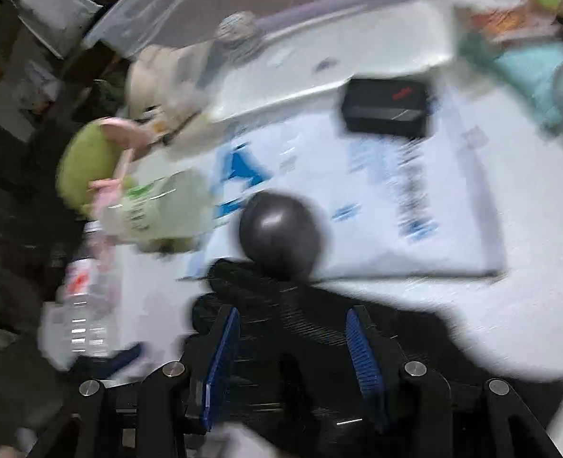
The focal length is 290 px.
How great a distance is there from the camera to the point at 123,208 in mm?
297

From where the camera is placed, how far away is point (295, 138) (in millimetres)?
271

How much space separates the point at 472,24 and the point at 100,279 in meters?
0.496

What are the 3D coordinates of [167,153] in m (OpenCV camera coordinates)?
(-0.175, -0.115, 0.413)

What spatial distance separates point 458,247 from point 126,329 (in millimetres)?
354

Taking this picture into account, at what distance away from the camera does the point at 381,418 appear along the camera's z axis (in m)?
0.062

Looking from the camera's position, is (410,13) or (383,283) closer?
(383,283)

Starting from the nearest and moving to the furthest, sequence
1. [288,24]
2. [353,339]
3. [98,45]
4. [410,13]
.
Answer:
1. [353,339]
2. [410,13]
3. [288,24]
4. [98,45]

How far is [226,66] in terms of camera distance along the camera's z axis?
0.427m

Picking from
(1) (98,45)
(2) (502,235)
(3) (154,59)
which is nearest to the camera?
(2) (502,235)

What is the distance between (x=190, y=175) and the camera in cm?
27.4

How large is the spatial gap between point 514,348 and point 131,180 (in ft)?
1.662

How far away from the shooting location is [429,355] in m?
0.127

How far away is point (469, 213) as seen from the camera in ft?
0.556

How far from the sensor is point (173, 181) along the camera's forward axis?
26.4 cm

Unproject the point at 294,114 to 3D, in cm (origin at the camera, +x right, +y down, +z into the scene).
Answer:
(1.2, -11.9, 28.8)

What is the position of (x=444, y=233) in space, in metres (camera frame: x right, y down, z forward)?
(0.107, 0.003, 0.171)

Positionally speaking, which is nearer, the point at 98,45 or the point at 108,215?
the point at 108,215

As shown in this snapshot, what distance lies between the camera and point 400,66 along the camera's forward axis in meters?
0.259

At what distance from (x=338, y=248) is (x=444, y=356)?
0.105 meters

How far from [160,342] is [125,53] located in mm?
324

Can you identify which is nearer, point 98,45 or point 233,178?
point 233,178

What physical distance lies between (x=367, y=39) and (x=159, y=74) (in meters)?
0.358
